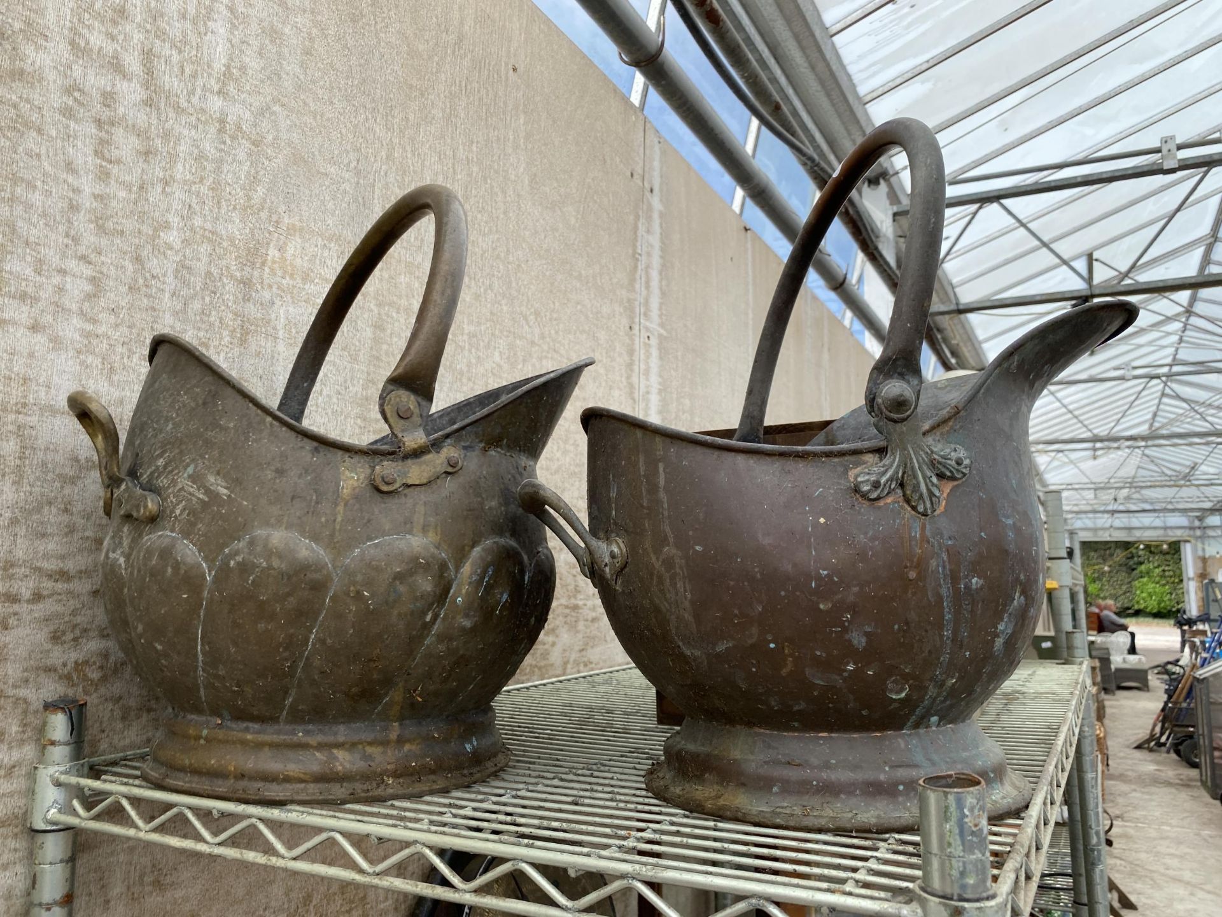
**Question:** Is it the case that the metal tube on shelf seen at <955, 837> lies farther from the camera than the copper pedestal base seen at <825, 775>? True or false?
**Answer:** false

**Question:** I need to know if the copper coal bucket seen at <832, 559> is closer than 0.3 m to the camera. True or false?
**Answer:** false

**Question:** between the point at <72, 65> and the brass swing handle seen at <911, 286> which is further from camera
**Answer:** point at <72, 65>

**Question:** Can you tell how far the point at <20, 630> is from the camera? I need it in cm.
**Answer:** 65.0

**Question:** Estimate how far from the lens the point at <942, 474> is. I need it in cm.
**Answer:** 54.7

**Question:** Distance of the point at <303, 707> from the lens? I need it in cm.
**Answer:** 58.0

